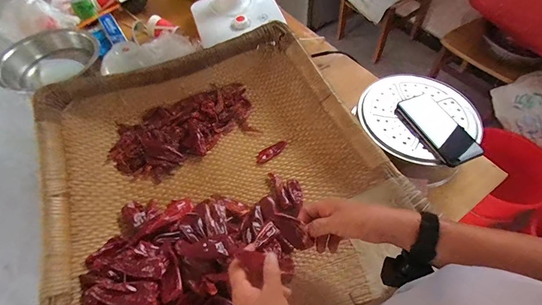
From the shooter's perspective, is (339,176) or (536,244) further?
(339,176)

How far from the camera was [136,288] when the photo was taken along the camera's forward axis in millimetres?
434

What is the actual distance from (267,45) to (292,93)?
5.39 inches

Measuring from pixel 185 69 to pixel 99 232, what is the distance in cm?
36.8

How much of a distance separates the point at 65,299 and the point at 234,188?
0.322 m

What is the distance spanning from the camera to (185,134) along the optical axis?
0.668 m

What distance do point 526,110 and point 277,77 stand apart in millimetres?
1094

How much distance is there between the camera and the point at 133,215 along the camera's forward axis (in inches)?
22.37

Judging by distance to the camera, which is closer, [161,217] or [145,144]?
[161,217]

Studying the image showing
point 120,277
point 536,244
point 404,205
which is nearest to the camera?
point 536,244

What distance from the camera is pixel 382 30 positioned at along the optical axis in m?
1.804

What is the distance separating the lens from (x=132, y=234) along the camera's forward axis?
1.793 feet

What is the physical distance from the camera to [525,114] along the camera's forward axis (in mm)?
1192

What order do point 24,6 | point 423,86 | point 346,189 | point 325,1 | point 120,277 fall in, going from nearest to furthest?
point 120,277 → point 346,189 → point 423,86 → point 24,6 → point 325,1

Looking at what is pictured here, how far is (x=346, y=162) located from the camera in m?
0.613

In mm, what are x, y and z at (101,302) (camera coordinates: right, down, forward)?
(-239, 211, 426)

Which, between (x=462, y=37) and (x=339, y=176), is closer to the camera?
(x=339, y=176)

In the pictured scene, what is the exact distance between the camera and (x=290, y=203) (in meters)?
0.576

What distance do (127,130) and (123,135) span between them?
0.015 metres

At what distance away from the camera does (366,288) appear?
1.557 ft

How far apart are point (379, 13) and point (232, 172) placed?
4.818 ft

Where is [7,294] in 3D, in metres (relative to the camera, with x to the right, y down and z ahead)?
(-1.068, 0.574, 1.229)

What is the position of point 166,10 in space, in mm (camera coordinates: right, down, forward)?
(-368, -501, 1070)
